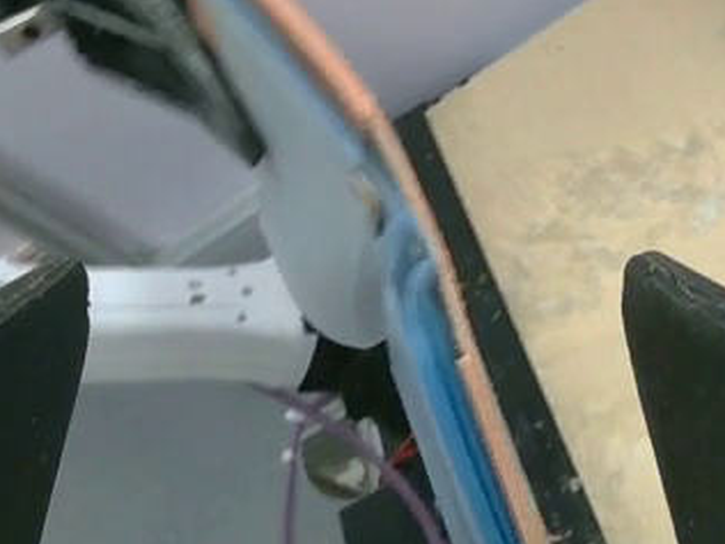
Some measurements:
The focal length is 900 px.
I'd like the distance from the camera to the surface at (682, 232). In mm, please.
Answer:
Around 592 mm.
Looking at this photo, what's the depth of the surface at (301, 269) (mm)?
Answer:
Around 225 mm.
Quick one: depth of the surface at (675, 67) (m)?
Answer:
About 0.650 m from the camera.
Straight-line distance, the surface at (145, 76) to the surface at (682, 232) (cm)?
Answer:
It's about 44.4 cm.
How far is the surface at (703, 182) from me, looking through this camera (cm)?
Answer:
The depth is 59.8 cm.
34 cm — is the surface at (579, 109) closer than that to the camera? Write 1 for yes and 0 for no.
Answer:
0
